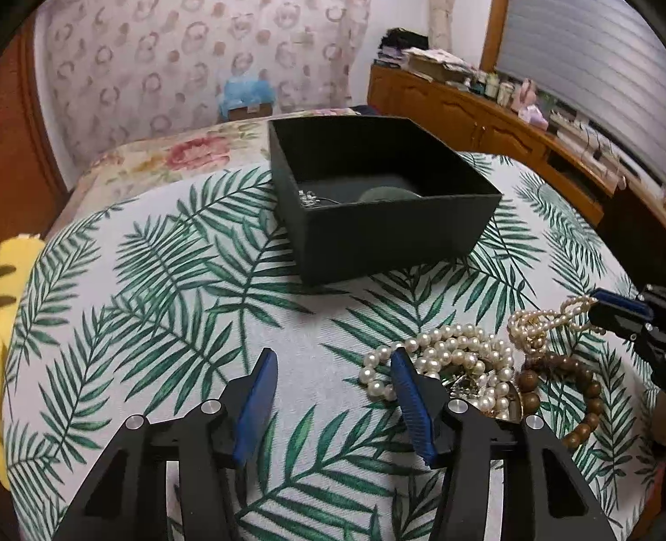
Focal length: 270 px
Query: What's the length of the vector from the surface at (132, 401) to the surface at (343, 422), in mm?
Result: 110 mm
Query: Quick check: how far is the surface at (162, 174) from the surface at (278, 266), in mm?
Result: 900 mm
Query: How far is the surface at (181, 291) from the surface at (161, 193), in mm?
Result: 123 mm
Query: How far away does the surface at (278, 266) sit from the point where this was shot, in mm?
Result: 165 mm
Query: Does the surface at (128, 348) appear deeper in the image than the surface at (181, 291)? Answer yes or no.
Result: no
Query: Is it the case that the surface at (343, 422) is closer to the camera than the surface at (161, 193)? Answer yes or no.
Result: yes
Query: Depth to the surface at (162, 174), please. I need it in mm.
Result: 777 mm
